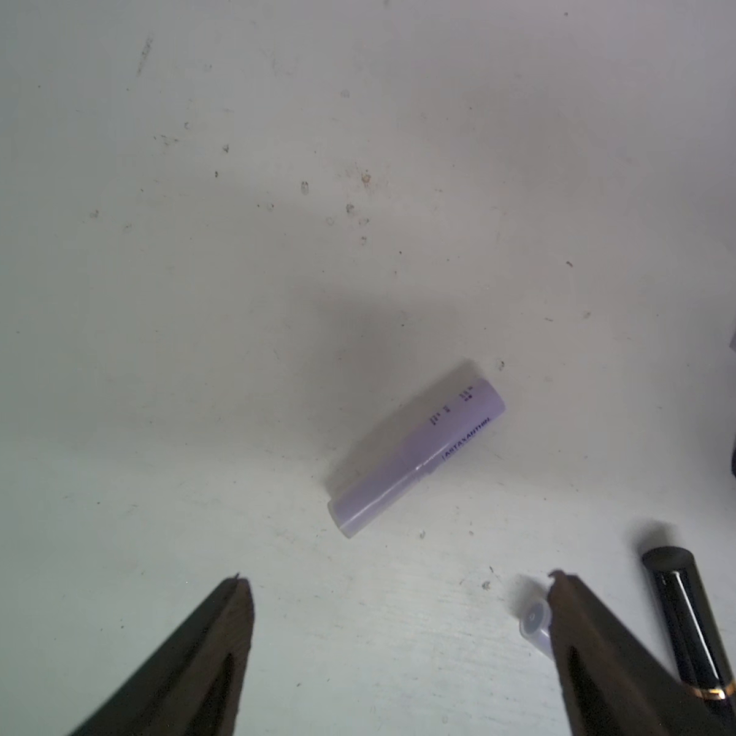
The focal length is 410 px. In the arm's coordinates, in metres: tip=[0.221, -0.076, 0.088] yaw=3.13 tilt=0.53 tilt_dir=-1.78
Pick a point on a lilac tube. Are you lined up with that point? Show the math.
Lilac tube: pixel (466, 415)
Spot straight below the gripper: (384, 507)
Error right in the picture ≈ 0.034 m
Error up in the picture ≈ 0.033 m
Picture right, in the arm's axes = (cos(yaw), sin(yaw)) = (cos(3.13), sin(3.13)) = (-1.000, 0.012)
Picture up, in the arm's axes = (-sin(yaw), cos(yaw)) = (-0.012, -1.000)
Move = error right · picture right + error up · picture up = 0.034 · (-1.000, 0.012) + 0.033 · (-0.012, -1.000) = (-0.034, -0.033) m
Goal = tip + move = (0.221, -0.076) + (-0.034, -0.033) = (0.187, -0.109) m
Distance to move = √((-0.034)² + (-0.033)²) = 0.047 m
Lined up (within 0.02 m)? 0.047 ≥ 0.02, so no
